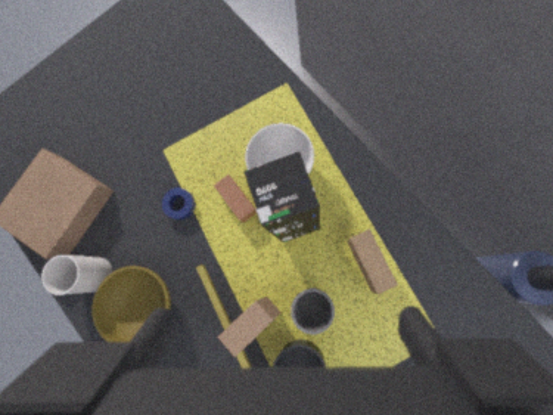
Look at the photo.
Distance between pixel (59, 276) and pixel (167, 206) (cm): 22
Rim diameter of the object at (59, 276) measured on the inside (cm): 6
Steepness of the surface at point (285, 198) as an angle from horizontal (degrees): 0
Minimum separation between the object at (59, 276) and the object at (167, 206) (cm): 14
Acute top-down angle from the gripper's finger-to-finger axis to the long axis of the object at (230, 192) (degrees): 53
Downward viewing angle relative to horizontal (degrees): 77
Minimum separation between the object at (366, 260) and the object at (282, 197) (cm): 5
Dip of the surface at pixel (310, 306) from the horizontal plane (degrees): 0
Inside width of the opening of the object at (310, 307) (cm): 6
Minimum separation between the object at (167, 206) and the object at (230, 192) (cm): 5
